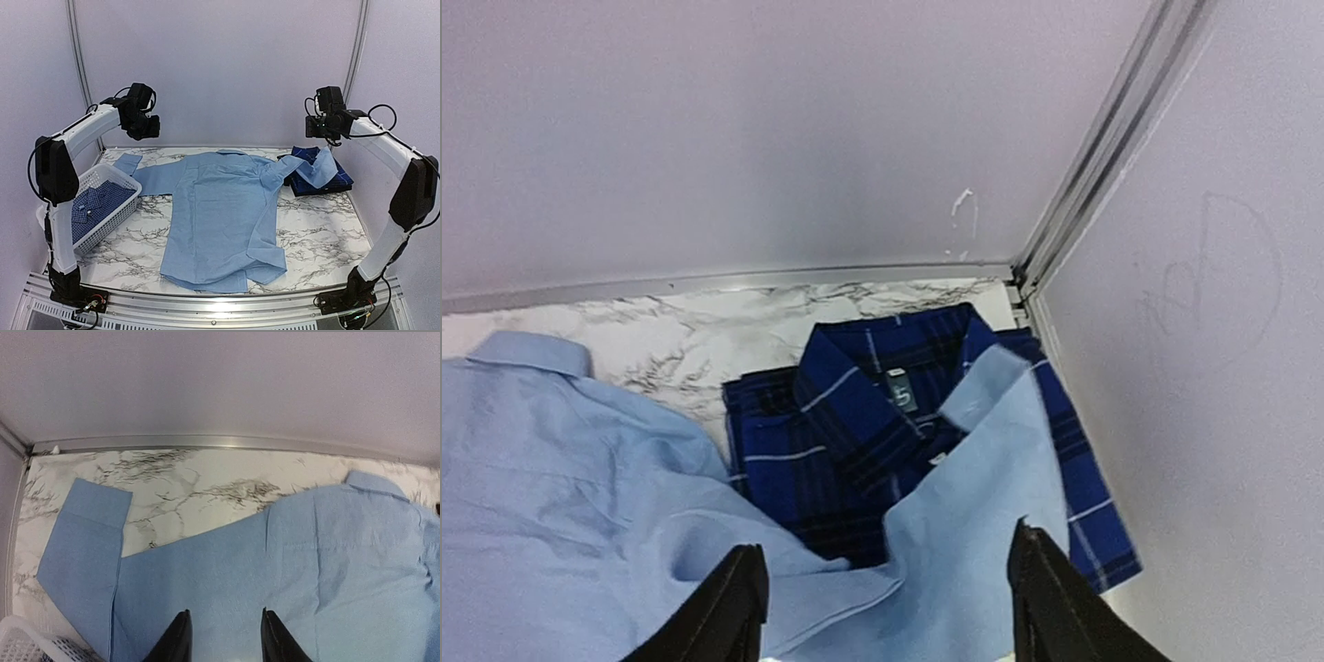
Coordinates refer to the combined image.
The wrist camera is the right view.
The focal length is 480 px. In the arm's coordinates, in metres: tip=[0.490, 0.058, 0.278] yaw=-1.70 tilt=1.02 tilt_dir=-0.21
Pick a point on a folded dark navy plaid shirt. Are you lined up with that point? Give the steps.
Folded dark navy plaid shirt: at (857, 415)
Going straight down, the gripper lands at: (839, 583)
Gap right in the picture ≈ 0.013 m
Gap up in the picture ≈ 0.111 m
Picture right, in the arm's axes = (cos(yaw), sin(yaw)) = (cos(-1.70), sin(-1.70)) = (-0.129, -0.992)
Picture up, in the arm's axes = (-sin(yaw), cos(yaw)) = (0.992, -0.129)
Move = gap right × picture right + gap up × picture up = 0.013 × (-0.129, -0.992) + 0.111 × (0.992, -0.129) = (0.108, -0.027) m
New position = tip + move = (0.490, 0.058) + (0.108, -0.027) = (0.598, 0.031) m
Distance to move = √(0.108² + (-0.027)²) = 0.111 m
Lined up (within 0.02 m)? 0.111 ≥ 0.02, so no
